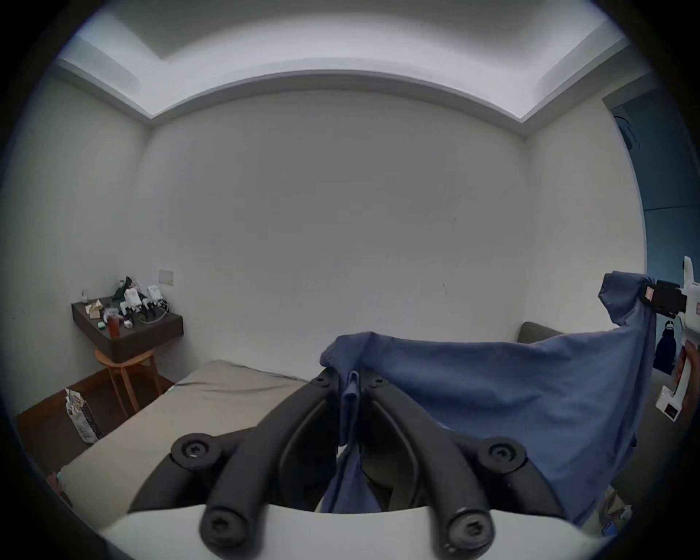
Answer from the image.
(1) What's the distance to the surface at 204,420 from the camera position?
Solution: 592 mm
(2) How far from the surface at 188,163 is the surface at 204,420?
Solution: 1580 mm
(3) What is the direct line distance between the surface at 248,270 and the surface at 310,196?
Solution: 532 mm
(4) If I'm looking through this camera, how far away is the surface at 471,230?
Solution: 1028 mm
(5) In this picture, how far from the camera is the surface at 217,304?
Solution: 1088 mm
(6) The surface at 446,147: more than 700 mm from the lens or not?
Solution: yes
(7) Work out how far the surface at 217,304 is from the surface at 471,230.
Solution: 1561 mm
